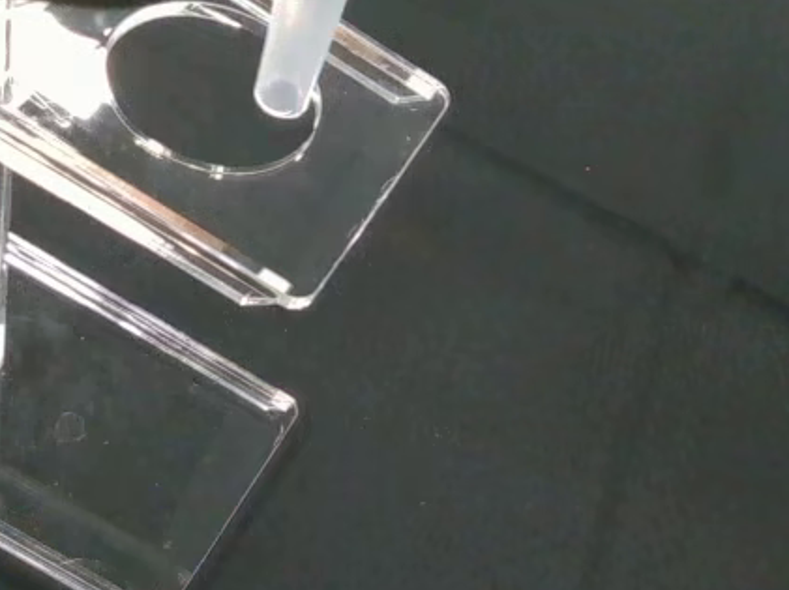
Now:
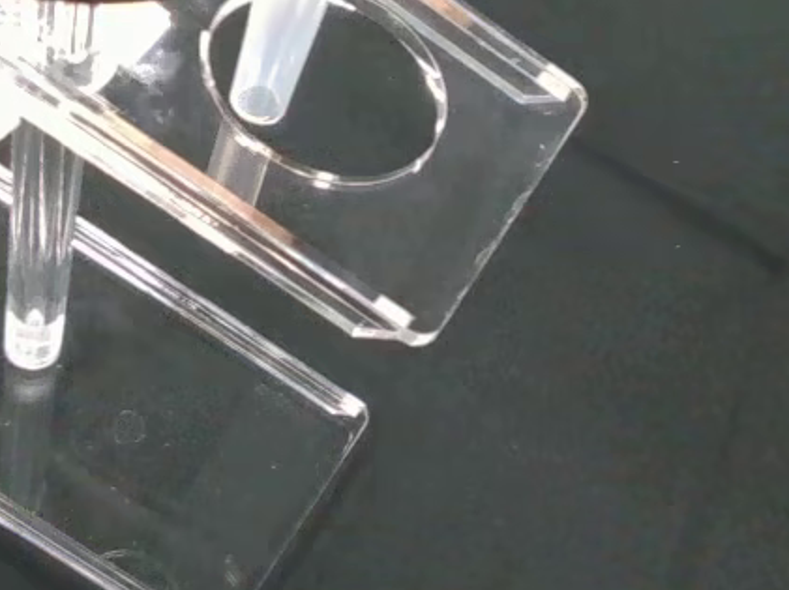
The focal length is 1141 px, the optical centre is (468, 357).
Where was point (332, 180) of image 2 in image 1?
[223, 172]
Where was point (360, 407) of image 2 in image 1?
[290, 402]
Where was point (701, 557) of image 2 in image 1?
[616, 528]
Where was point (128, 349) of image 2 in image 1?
[68, 357]
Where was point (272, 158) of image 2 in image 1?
[169, 155]
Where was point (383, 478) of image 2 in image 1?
[313, 467]
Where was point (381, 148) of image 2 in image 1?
[265, 143]
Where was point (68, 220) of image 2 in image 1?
[1, 233]
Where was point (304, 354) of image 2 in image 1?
[235, 356]
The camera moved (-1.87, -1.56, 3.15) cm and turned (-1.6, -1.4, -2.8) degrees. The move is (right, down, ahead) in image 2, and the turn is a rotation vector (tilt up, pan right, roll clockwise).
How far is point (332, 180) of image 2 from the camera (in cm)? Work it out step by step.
Match in image 1: (223, 172)
Lens distortion: small
Corrected for the turn = (223, 172) rotated by (1.6, 1.4, 2.8) degrees = (261, 129)
Disparity in x = 261 − 332 = -71 px
Pixels from centre = 261 − 468 = -207 px
Depth = (focal length × move right − pixels from centre × move ahead) / disparity = (1141 × (-1.87) − (-207) × 3.15) / (-71) = (-2133.67 − (-652.05)) / (-71) = -1481.62 / (-71) = 20.9 cm
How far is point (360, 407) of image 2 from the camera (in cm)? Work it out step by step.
Match in image 1: (290, 402)
Lens distortion: small
Corrected for the turn = (290, 402) rotated by (1.6, 1.4, 2.8) degrees = (317, 362)
Disparity in y = 362 − 407 = -45 px
Pixels from centre = 362 − 357 = 5 px
Depth = (focal length × move down − pixels from centre × move ahead) / disparity = (1141 × (-1.56) − 5 × 3.15) / (-45) = (-1779.96 − 15.75) / (-45) = -1795.71 / (-45) = 39.9 cm
